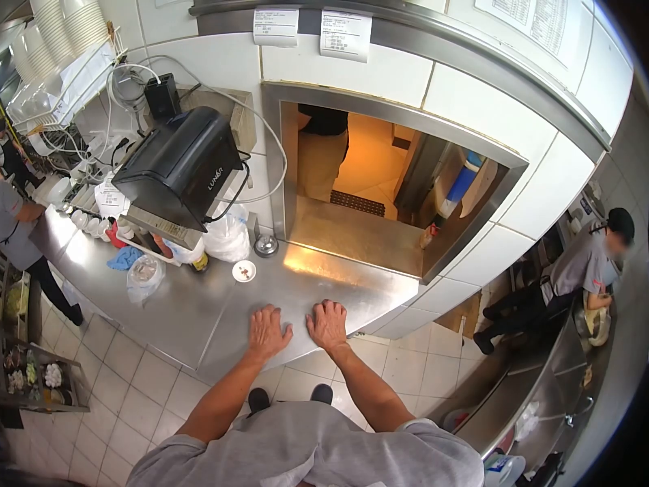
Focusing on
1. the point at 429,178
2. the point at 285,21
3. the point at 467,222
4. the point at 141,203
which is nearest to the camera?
the point at 285,21

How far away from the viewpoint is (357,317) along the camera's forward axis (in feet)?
2.368

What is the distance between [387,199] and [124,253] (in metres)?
1.981

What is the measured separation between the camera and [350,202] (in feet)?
6.775

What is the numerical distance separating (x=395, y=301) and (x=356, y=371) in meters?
0.297

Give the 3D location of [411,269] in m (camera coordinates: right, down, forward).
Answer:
(0.300, 0.089, 0.816)

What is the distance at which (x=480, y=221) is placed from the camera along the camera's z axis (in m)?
0.544

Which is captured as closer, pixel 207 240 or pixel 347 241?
pixel 207 240

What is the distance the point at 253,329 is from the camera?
624 millimetres

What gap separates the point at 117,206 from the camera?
34.7 centimetres

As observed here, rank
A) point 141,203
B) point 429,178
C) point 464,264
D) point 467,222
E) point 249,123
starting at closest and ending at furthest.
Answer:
point 141,203, point 249,123, point 467,222, point 464,264, point 429,178

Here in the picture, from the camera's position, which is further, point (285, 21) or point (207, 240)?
point (207, 240)

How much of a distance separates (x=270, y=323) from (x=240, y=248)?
0.783 feet

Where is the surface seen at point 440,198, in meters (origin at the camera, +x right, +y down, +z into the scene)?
(0.789, -0.292, 1.532)

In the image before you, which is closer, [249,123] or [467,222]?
[249,123]

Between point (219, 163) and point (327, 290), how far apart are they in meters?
0.523

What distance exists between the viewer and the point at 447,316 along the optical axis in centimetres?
163.0

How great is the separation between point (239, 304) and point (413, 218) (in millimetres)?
1694

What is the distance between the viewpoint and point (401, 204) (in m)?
2.092

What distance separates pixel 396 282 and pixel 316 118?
77.4 centimetres

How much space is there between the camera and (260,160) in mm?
567

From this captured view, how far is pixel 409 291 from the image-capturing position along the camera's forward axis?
0.788 metres

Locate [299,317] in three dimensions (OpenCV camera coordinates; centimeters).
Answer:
(-6.8, 21.5, 69.8)
